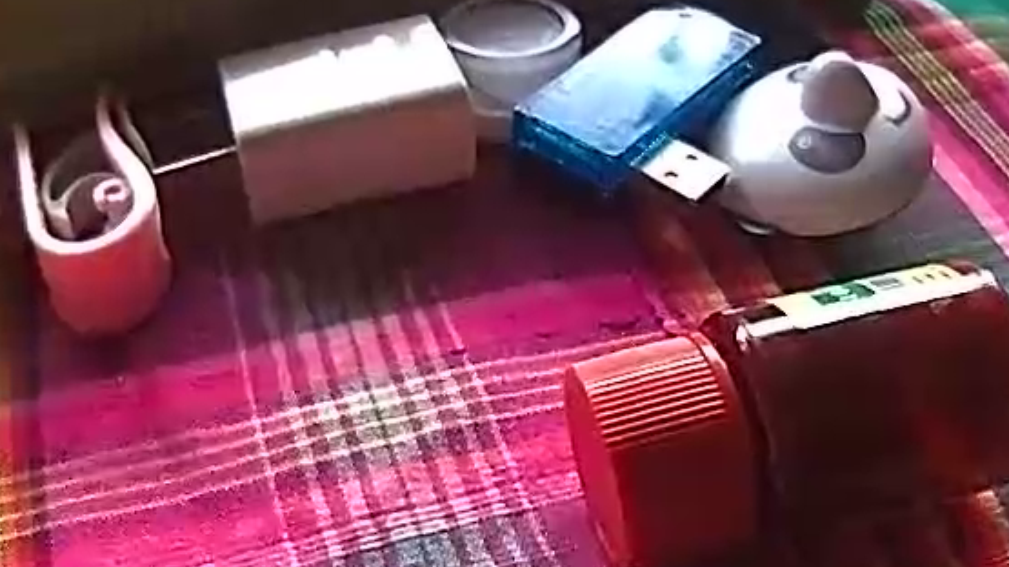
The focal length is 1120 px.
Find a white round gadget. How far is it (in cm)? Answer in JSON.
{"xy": [822, 146], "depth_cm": 17.8}
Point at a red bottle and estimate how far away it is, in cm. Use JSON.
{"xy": [831, 409], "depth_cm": 12.9}
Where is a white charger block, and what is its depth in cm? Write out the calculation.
Pixel: (349, 109)
Endpoints: (234, 146), (467, 93)
Apparent size = sqrt((467 - 234)**2 + (146 - 93)**2) = 239 px
Actual size ~ 3.9 cm
Distance from the camera = focal length * actual size / apparent size = 1120 * 3.9 / 239 = 18.3 cm
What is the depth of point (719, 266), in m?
0.18
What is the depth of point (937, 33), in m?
0.24
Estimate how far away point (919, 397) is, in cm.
13.0
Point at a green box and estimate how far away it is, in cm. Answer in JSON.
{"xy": [322, 0], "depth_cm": 20.0}
